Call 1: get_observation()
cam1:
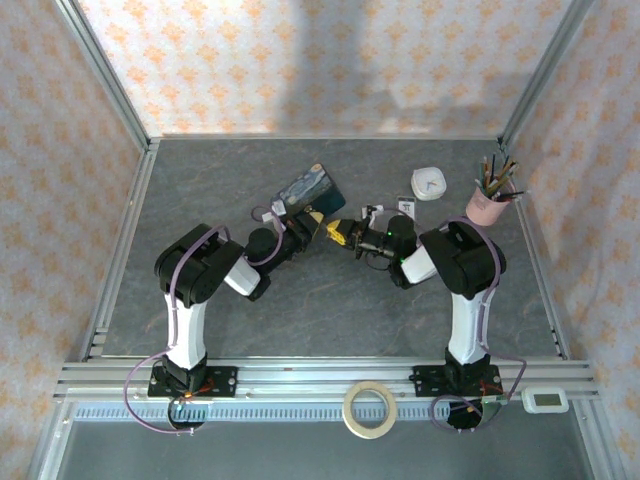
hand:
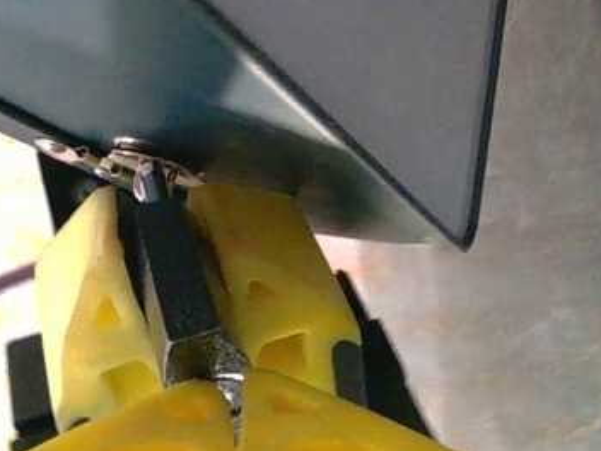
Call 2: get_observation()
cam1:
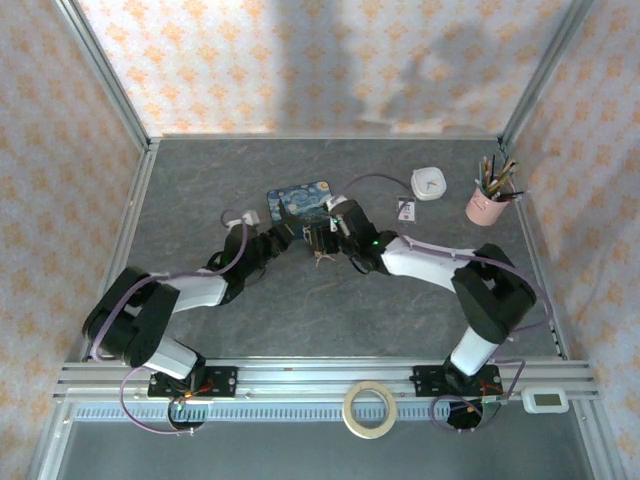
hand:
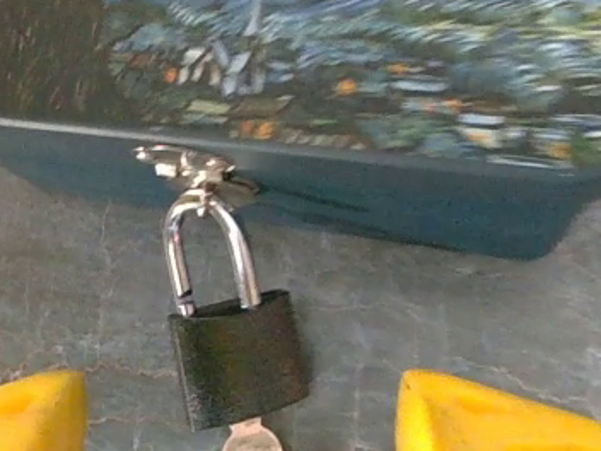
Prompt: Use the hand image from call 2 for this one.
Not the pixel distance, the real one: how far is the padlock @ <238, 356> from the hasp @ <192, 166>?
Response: 5.3 cm

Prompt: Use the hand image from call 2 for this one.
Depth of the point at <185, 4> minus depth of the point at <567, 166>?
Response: 2.2 cm

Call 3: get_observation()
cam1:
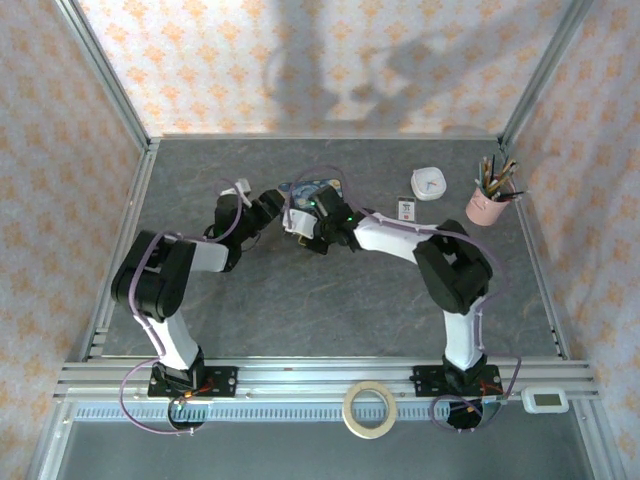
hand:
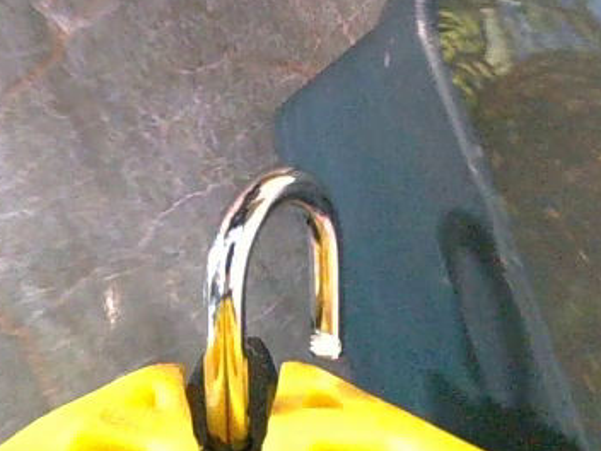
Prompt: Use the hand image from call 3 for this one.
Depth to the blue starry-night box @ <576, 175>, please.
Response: 9.2 cm

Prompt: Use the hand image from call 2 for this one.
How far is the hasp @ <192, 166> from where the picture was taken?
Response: 14.1 cm

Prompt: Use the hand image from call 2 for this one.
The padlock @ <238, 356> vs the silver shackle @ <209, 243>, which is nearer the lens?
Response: the padlock

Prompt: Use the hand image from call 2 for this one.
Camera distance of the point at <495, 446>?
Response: 7.4 cm

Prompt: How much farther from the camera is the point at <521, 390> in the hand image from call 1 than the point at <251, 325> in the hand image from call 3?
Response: 12.9 cm

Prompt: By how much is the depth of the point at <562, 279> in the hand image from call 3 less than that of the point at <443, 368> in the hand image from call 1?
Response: 31.3 cm

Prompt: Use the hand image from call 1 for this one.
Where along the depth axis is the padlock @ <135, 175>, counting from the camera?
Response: 11.0 cm

